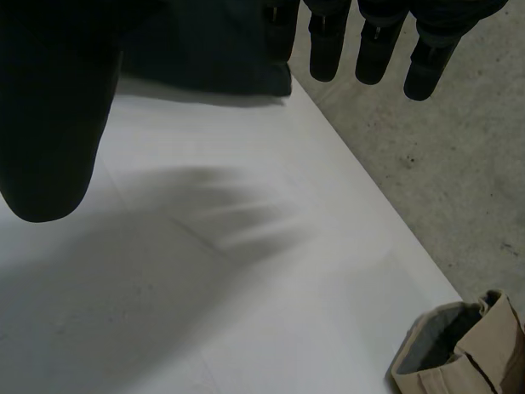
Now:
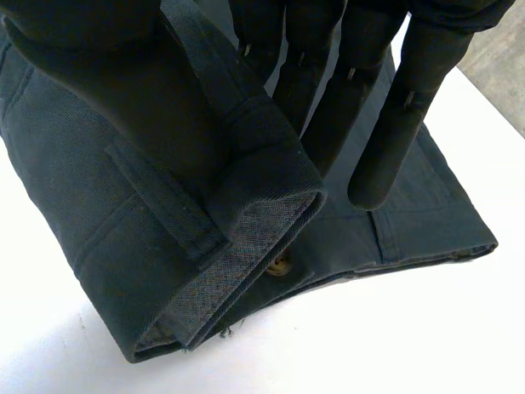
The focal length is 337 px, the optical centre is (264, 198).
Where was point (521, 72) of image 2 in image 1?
[360, 110]
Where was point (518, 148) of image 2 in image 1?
[358, 174]
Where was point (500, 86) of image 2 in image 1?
[345, 120]
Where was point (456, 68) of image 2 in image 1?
[311, 100]
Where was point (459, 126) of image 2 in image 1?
[308, 143]
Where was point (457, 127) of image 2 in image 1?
[305, 143]
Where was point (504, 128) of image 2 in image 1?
[347, 156]
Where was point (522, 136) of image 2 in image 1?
[362, 166]
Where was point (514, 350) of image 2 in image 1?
[341, 357]
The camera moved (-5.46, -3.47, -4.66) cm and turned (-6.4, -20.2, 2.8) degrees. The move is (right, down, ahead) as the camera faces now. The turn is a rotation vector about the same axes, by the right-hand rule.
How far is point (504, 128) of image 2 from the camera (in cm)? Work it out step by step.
Match in image 1: (347, 156)
Lens distortion: small
With the camera's turn undone = (347, 156) rotated by (6.4, 20.2, -2.8) degrees = (492, 98)
Disparity in y = 98 - 128 = -30 px
Pixels from centre = 98 - 198 = -100 px
Depth = (focal length * move down - pixels from centre * move ahead) / disparity = (337 * (-3.47) - (-100) * (-4.66)) / (-30) = (-1169.39 - 466) / (-30) = -1635.39 / (-30) = 54.5 cm
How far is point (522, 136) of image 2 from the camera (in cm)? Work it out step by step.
Match in image 1: (362, 166)
Lens distortion: small
With the camera's turn undone = (362, 166) rotated by (6.4, 20.2, -2.8) degrees = (513, 108)
Disparity in y = 108 - 136 = -28 px
Pixels from centre = 108 - 198 = -90 px
Depth = (focal length * move down - pixels from centre * move ahead) / disparity = (337 * (-3.47) - (-90) * (-4.66)) / (-28) = (-1169.39 - 419.4) / (-28) = -1588.79 / (-28) = 56.7 cm
